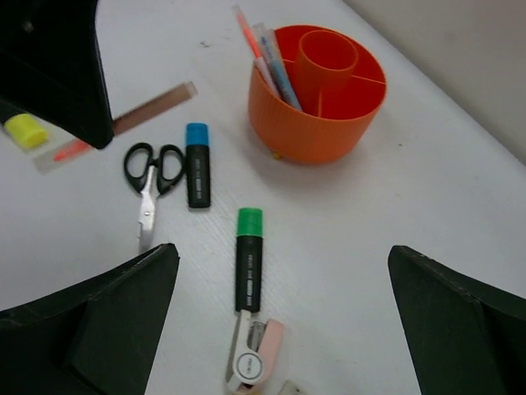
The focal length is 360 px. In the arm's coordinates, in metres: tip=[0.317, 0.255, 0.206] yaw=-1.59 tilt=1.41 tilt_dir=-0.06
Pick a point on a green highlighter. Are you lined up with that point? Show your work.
Green highlighter: at (250, 240)
Spot straight below the gripper: (239, 336)
Offset right in the picture: about 0.006 m
Offset up in the picture: about 0.094 m
Picture right, in the arm's axes = (cos(yaw), sin(yaw)) = (cos(-1.59), sin(-1.59)) = (-0.019, -1.000)
Picture up, in the arm's axes = (-sin(yaw), cos(yaw)) = (1.000, -0.019)
Move = offset right * picture right + offset up * picture up = 0.006 * (-0.019, -1.000) + 0.094 * (1.000, -0.019) = (0.094, -0.008) m
Goal = tip + move = (0.317, 0.255) + (0.094, -0.008) = (0.411, 0.247) m
Distance to move = sqrt(0.094^2 + (-0.008)^2) = 0.094 m
Lined up (within 0.02 m)? 0.094 >= 0.02, so no
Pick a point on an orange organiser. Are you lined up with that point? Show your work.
Orange organiser: at (337, 78)
Spot straight below the gripper: (239, 336)
Offset right in the picture: about 0.075 m
Offset up in the picture: about 0.234 m
Picture right, in the arm's axes = (cos(yaw), sin(yaw)) = (cos(-1.59), sin(-1.59)) = (-0.019, -1.000)
Picture up, in the arm's axes = (-sin(yaw), cos(yaw)) = (1.000, -0.019)
Move = offset right * picture right + offset up * picture up = 0.075 * (-0.019, -1.000) + 0.234 * (1.000, -0.019) = (0.233, -0.079) m
Goal = tip + move = (0.317, 0.255) + (0.233, -0.079) = (0.550, 0.176) m
Distance to move = sqrt(0.233^2 + (-0.079)^2) = 0.246 m
Lined up (within 0.02 m)? 0.246 >= 0.02, so no
